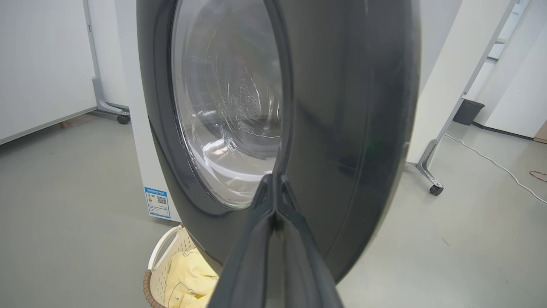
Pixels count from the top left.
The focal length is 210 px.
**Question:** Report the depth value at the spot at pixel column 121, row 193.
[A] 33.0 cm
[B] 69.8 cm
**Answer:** [B]

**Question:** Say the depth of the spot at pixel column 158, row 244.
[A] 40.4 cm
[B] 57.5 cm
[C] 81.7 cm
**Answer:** [A]

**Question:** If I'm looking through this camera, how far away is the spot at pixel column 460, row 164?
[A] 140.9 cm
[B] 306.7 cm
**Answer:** [A]

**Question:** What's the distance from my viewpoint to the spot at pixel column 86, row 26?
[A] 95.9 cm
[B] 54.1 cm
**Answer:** [A]

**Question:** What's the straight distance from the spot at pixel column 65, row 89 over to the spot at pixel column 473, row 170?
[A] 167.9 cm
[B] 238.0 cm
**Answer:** [B]

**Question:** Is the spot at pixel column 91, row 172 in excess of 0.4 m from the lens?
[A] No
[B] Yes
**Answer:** [B]

